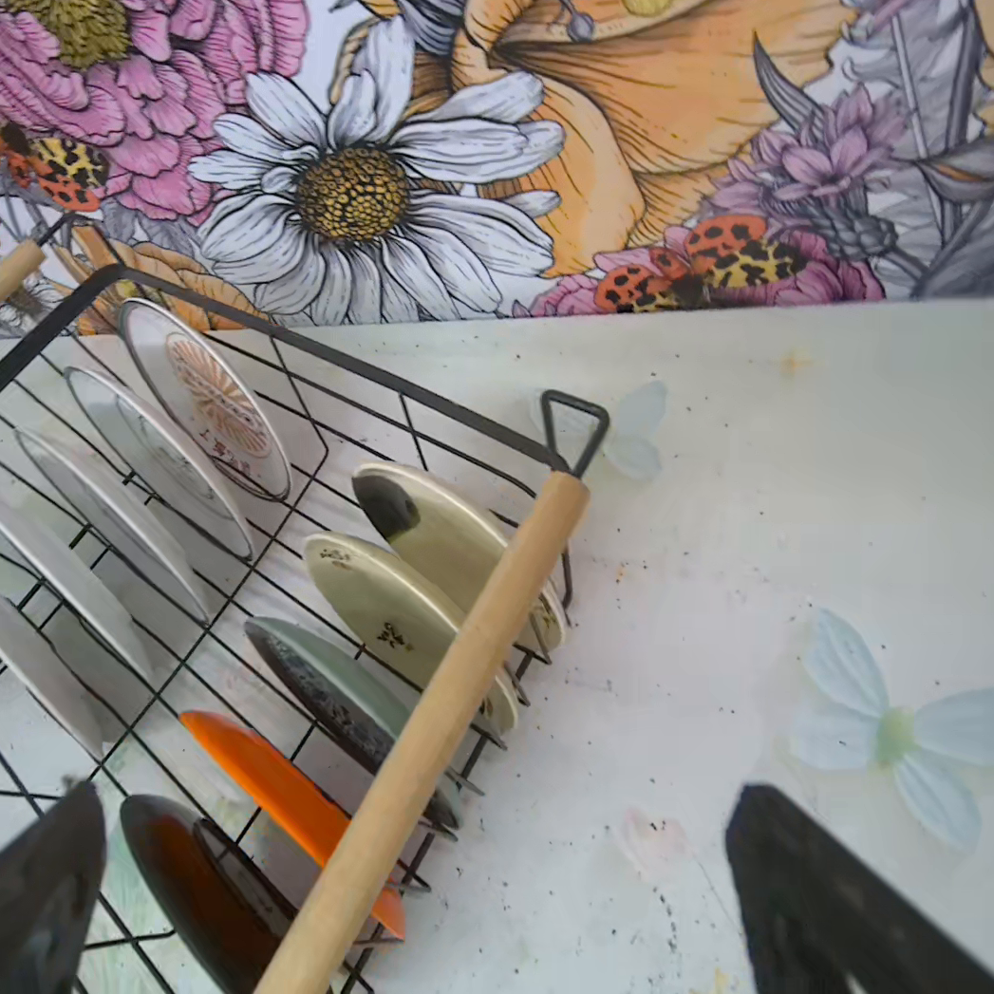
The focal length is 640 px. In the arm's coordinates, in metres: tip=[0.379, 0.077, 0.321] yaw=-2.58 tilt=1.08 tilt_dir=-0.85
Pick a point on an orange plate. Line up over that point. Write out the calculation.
Orange plate: at (280, 790)
Where the gripper would land: (580, 892)
Error right in the image ≈ -0.110 m
Error up in the image ≈ 0.033 m
Image right, in the arm's axes = (cos(yaw), sin(yaw)) = (cos(-2.58), sin(-2.58)) = (-0.846, -0.533)
Image up, in the arm's axes = (-sin(yaw), cos(yaw)) = (0.533, -0.846)
Move = error right × image right + error up × image up = -0.110 × (-0.846, -0.533) + 0.033 × (0.533, -0.846) = (0.111, 0.031) m
Goal = tip + move = (0.379, 0.077) + (0.111, 0.031) = (0.490, 0.108) m
Length of the move = √(0.111² + 0.031²) = 0.115 m
Lined up before moving (within 0.02 m)? 0.115 ≥ 0.02, so no
